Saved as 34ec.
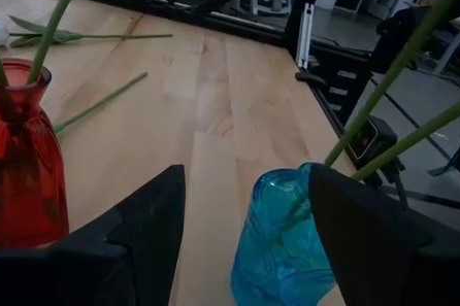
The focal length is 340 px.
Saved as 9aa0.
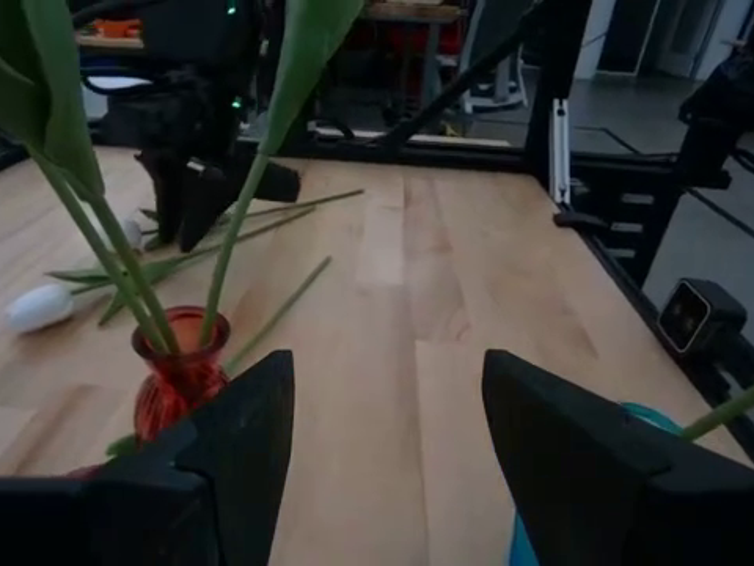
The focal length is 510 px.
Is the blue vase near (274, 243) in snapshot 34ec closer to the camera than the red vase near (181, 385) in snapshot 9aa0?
yes
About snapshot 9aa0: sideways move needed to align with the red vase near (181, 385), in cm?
8 to the left
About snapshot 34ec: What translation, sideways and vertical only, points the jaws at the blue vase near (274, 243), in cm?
2 to the right and 6 down
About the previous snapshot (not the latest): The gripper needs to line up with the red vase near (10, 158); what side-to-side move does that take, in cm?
13 to the left
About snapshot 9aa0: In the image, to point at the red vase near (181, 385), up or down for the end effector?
down
